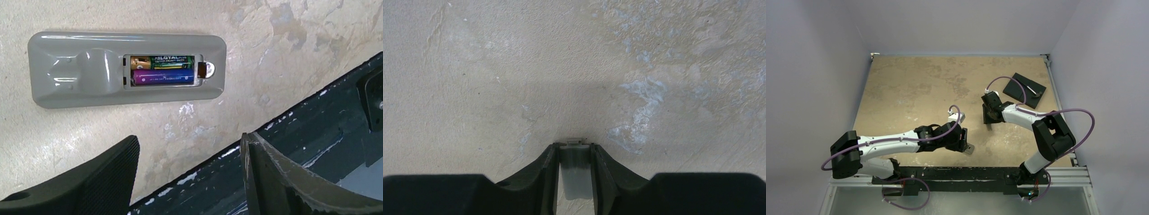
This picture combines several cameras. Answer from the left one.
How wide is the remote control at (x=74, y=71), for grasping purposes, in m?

It measures about 0.047 m.

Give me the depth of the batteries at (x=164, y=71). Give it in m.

0.200 m.

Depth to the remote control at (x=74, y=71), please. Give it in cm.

The remote control at (x=74, y=71) sits about 17.7 cm away.

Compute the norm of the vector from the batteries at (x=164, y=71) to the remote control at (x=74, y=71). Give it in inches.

Straight line: 2.2 in.

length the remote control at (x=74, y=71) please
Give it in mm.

Roughly 129 mm.

